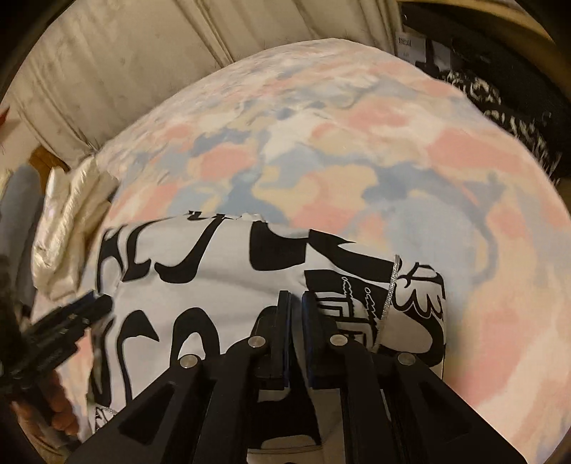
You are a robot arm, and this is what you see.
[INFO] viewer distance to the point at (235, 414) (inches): 1.5
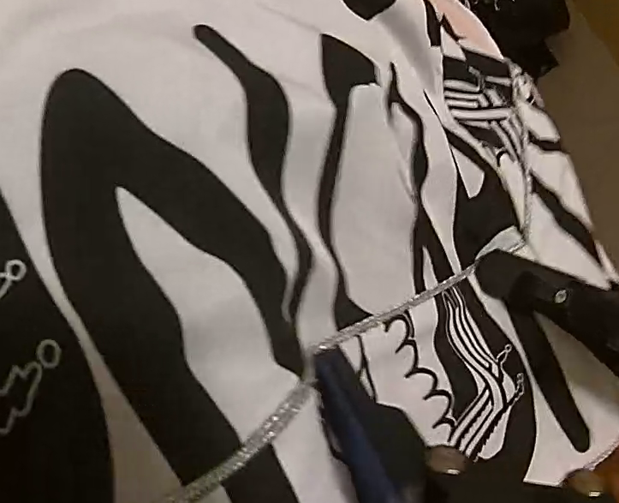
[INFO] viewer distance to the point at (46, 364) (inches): 2.8
